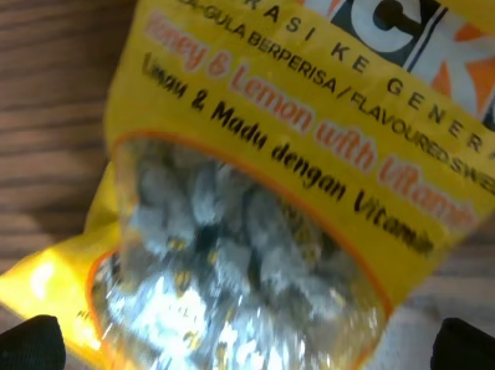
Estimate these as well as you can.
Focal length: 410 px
[INFO] the bag at (345, 104) ahead of fingertips along the gripper's axis (centimeters): 1.0
[INFO] Wrist camera up/down from the gripper axis toward the bag at (345, 104): up
[INFO] the bag at (345, 104) L-R distance from jaws (centimeters; count left as positive): -2.1
